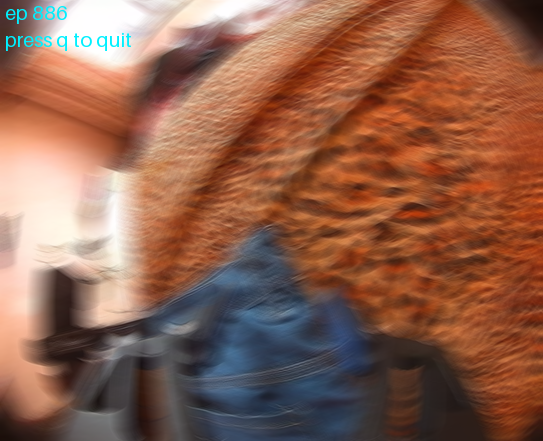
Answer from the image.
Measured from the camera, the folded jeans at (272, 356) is four inches away.
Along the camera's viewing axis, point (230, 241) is seven inches out.
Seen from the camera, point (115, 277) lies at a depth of forty-four inches.
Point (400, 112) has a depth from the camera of five inches.
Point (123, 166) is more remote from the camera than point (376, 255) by fifty-nine inches.
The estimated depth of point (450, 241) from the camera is four inches.
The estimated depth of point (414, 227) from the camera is five inches.
